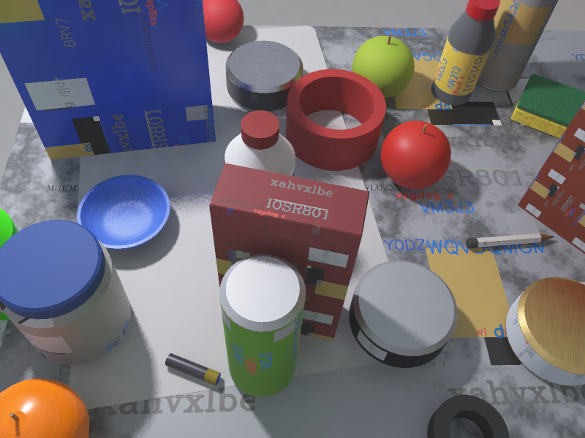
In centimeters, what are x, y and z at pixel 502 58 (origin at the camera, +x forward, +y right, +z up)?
(61.1, 22.9, 17.5)

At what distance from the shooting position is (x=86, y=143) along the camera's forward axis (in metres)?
0.552

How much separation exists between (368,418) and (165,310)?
18.8 cm

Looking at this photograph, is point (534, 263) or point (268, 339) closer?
point (268, 339)

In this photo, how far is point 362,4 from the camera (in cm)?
208.0

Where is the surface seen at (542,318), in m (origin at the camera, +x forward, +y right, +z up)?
(0.448, 0.201, -0.080)

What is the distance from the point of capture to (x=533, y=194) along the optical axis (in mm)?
534

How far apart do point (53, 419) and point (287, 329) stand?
16.5cm

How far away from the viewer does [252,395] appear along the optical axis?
43.1cm

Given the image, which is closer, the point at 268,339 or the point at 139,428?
the point at 268,339

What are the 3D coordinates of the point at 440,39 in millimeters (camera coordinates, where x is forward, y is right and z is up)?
(703, 186, 226)

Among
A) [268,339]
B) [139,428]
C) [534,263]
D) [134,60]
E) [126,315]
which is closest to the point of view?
[268,339]

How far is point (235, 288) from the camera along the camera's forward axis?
0.339 meters

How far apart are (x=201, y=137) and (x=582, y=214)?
0.371 m

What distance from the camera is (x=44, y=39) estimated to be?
1.477 feet

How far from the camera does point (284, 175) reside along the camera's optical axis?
356 millimetres

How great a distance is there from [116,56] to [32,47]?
0.065 metres

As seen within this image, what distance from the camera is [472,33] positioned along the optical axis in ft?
1.845

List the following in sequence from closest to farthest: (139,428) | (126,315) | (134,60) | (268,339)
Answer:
(268,339) < (139,428) < (126,315) < (134,60)

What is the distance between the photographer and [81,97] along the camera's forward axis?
505 millimetres

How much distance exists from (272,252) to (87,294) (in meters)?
0.130

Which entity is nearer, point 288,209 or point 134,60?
point 288,209

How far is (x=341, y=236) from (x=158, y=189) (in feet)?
0.800
